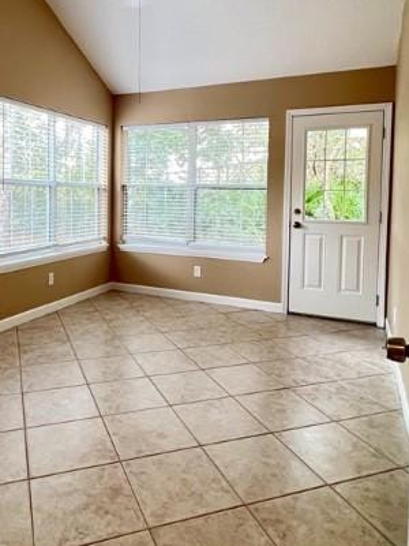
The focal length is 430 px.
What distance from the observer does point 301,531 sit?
181 centimetres

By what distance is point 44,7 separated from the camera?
3.58m

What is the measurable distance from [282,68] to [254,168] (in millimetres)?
1027

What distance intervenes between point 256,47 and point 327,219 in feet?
5.84

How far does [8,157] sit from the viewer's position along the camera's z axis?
3491mm

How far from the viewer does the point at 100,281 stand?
5.16m

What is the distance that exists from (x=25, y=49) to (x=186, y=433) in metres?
3.34

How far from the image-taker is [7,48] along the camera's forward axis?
3235 mm

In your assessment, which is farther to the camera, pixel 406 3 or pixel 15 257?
pixel 15 257

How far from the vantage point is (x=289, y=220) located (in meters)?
4.51

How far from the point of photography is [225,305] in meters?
4.93

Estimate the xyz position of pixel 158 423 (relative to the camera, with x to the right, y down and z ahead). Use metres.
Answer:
(-0.27, 0.79, 2.45)

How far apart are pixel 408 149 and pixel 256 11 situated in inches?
72.3

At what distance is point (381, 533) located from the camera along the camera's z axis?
1.84m

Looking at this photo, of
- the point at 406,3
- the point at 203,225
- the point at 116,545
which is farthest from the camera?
the point at 203,225

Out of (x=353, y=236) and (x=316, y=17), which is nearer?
(x=316, y=17)

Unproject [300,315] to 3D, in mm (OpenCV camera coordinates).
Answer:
(929, 385, 4657)

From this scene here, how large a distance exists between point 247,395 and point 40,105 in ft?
10.00

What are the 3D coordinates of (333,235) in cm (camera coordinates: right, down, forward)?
(121, -41, 439)

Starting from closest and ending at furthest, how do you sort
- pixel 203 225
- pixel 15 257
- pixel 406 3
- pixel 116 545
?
pixel 116 545 → pixel 406 3 → pixel 15 257 → pixel 203 225

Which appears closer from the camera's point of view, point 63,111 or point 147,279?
point 63,111

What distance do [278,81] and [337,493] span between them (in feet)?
12.0

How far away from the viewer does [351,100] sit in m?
4.12
